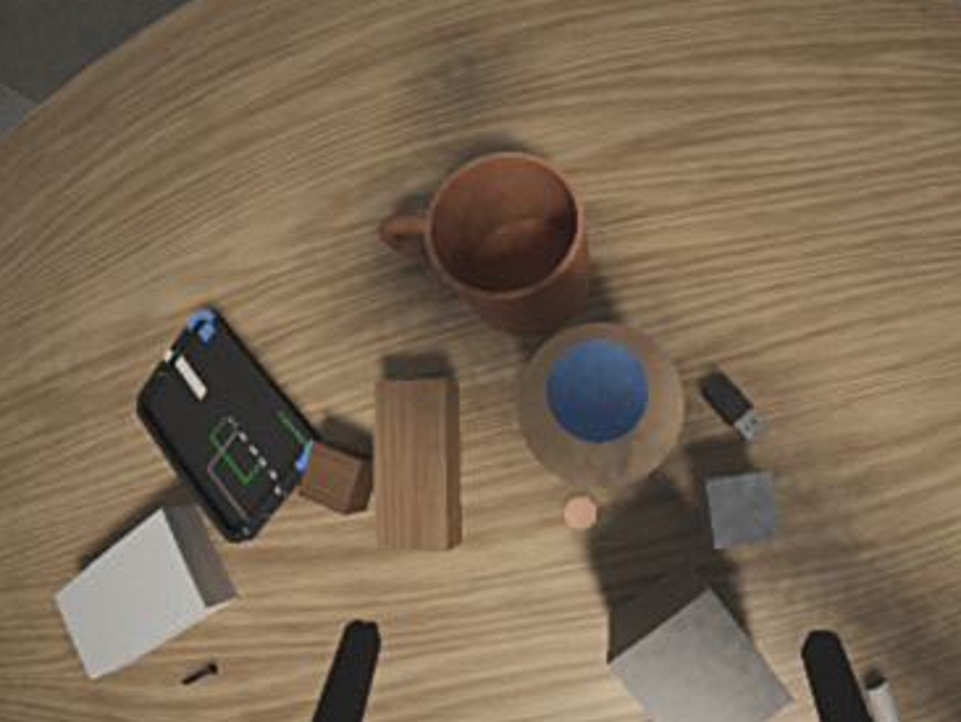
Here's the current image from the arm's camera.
Teleop check — nudging the hand 20 cm forward, would it still be short of the bottle?
=> No
Tell me the along-axis distance from the gripper's tips to the mug @ x=505, y=242. No need to be exact.
=> 27 cm
What is the forward (approach-axis) distance from the jaw tips to the block @ x=691, y=665? No need to be exact.
=> 8 cm
Left or right of the claw is the block @ x=691, y=665?
=> Right
left or right of the jaws: the cube @ x=739, y=508
=> Right
Along the viewing direction, how far away is the plug? No need to be exact.
=> 30 cm
Relative to the hand, does the plug fall on the left or right?
=> Right
